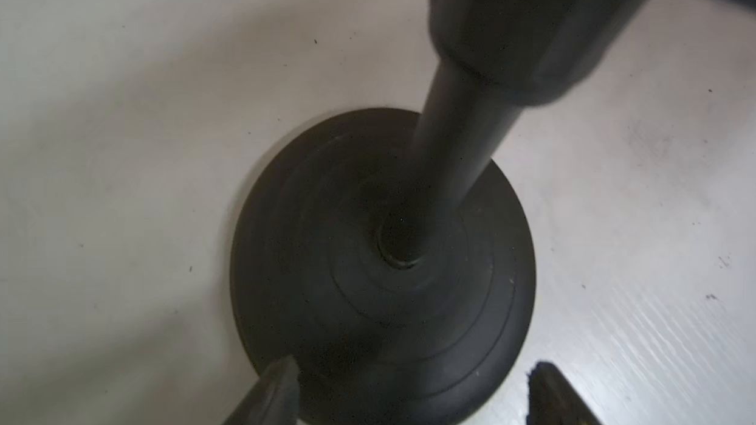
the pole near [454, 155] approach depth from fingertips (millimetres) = 9
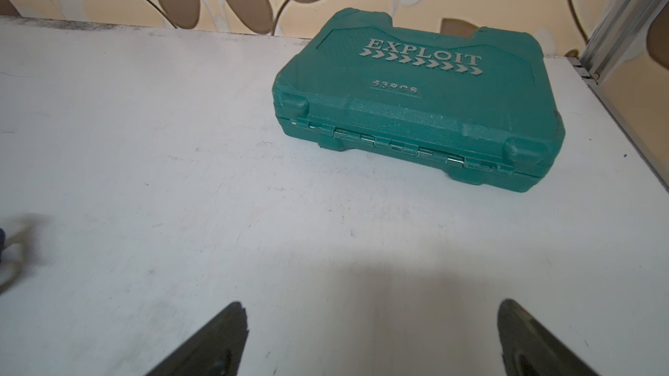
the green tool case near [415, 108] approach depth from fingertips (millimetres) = 140
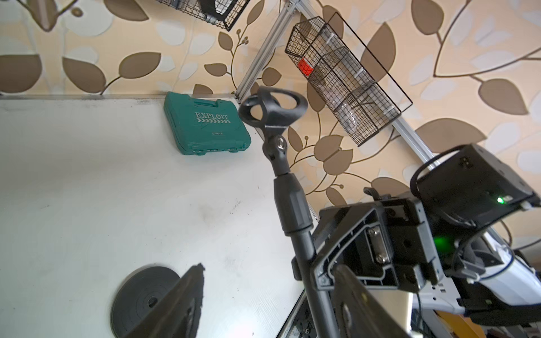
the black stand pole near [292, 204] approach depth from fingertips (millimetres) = 58
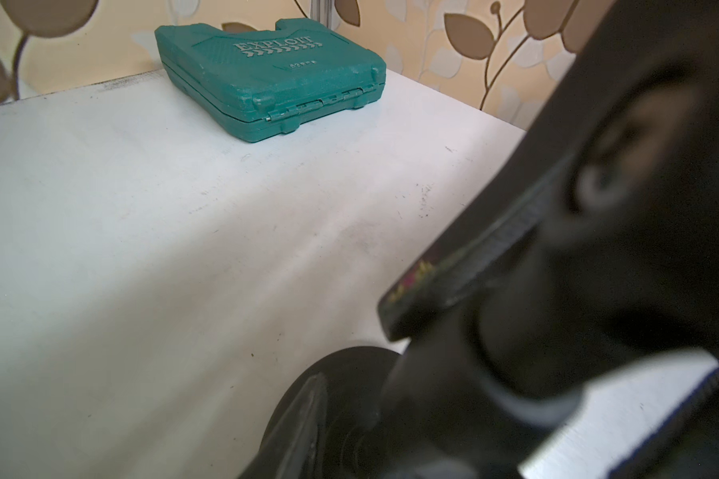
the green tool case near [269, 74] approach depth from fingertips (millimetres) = 281
